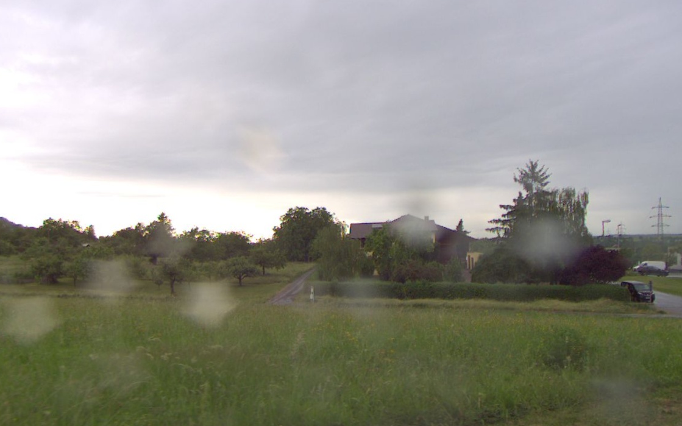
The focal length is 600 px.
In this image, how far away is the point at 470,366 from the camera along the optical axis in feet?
24.1

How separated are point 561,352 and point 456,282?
186 ft

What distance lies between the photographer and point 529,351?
8312 mm

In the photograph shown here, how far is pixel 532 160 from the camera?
68.1 metres

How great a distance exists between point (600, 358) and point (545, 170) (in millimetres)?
62742

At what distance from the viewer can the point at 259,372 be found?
5.69 metres

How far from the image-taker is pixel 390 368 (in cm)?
624

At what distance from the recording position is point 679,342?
9659 millimetres

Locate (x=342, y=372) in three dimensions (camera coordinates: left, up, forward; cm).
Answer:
(-1, -154, 597)

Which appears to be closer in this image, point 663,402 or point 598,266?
point 663,402

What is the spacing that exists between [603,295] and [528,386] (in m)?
58.2

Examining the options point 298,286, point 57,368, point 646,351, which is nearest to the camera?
point 57,368

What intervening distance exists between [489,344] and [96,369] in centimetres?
511

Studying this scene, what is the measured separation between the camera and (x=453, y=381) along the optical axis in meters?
6.50

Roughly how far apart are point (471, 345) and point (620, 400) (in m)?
2.30

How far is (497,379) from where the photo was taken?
6.46 meters

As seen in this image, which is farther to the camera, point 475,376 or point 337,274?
point 337,274

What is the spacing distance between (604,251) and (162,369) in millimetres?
64958

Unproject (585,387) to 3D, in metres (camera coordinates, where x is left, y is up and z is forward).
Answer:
(-2.64, -1.84, 6.76)

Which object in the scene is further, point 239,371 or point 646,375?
point 646,375

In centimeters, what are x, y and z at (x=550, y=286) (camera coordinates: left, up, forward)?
(-2074, -720, 6258)

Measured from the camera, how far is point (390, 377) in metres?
5.91

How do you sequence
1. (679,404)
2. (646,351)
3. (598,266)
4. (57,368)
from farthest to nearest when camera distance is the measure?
1. (598,266)
2. (646,351)
3. (679,404)
4. (57,368)
